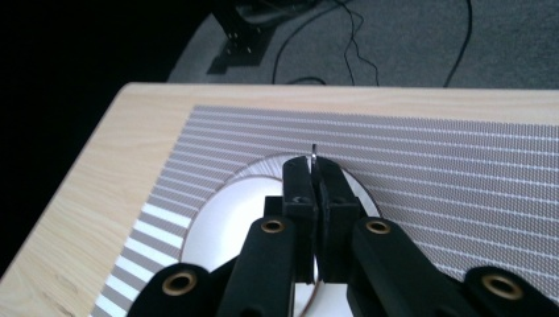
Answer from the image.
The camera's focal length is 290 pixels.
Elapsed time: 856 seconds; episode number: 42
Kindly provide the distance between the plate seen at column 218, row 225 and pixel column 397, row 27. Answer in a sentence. They're about 127.7 centimetres apart.
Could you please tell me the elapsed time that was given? The elapsed time given is 856 seconds.
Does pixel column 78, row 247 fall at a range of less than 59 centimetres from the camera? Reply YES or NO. YES
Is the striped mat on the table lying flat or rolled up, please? Lying flat
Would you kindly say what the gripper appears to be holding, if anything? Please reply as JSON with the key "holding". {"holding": "a thin, shiny metal object"}
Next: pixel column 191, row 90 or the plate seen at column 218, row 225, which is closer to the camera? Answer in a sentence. The plate seen at column 218, row 225 is nearer.
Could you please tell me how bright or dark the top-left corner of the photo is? Very dark, almost black
